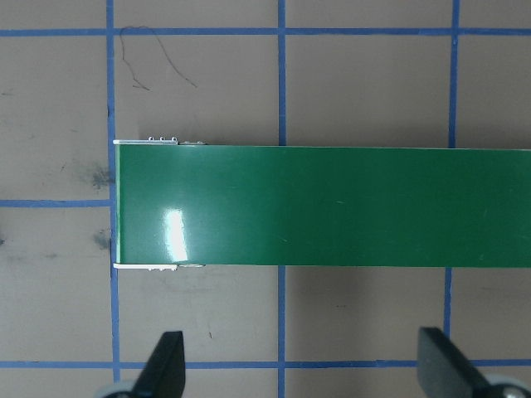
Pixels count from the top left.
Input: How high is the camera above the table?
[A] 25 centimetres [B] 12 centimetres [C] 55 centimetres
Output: C
